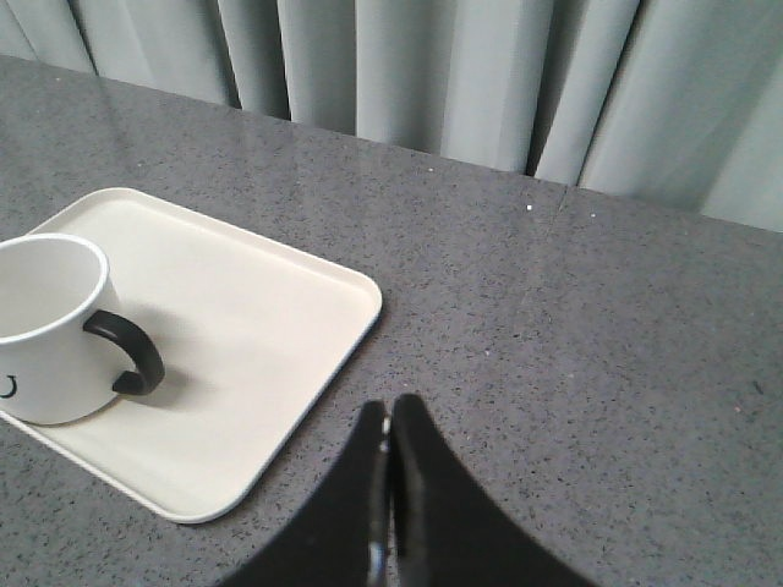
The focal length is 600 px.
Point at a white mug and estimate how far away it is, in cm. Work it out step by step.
Position in the image: (61, 372)
Edge pixels: (81, 237), (81, 416)
Span in pixels = 416 - 237 = 179 px
Physical span: about 11.2 cm
Depth = focal length * physical span / span in pixels = 600 * 11.2 / 179 = 37.5 cm
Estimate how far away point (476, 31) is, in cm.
54.3
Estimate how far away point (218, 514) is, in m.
0.340
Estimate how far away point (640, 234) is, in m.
0.535
